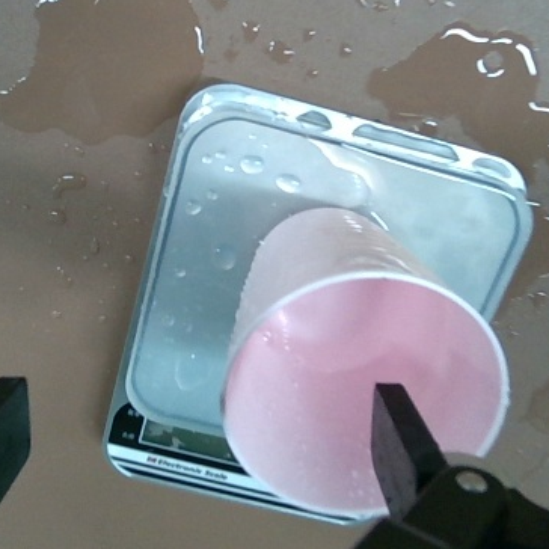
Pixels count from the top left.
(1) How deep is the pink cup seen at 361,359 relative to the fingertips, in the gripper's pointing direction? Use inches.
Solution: 2.1
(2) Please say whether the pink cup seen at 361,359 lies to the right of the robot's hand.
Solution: yep
